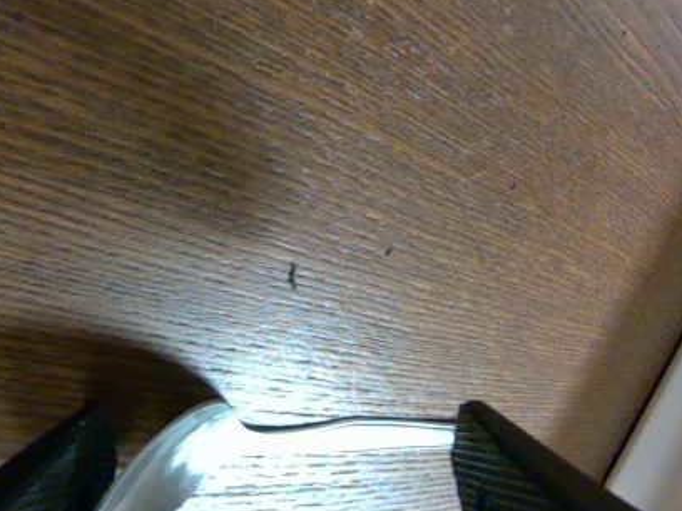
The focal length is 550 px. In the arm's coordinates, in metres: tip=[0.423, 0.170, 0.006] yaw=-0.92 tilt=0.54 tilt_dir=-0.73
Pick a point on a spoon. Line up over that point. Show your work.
Spoon: pixel (206, 438)
Going straight down, the gripper lands at: (237, 378)
Gap right in the picture ≈ -0.008 m
Gap up in the picture ≈ -0.009 m
Picture right, in the arm's axes = (cos(yaw), sin(yaw)) = (cos(-0.92), sin(-0.92)) = (0.606, -0.796)
Picture up, in the arm's axes = (-sin(yaw), cos(yaw)) = (0.796, 0.606)
Move = gap right × picture right + gap up × picture up = -0.008 × (0.606, -0.796) + (-0.009) × (0.796, 0.606) = (-0.012, 0.001) m
New position = tip + move = (0.423, 0.170) + (-0.012, 0.001) = (0.411, 0.171) m
Length of the move = √((-0.012)² + 0.001²) = 0.012 m
Lined up before moving (within 0.02 m)? 0.012 < 0.02, so yes
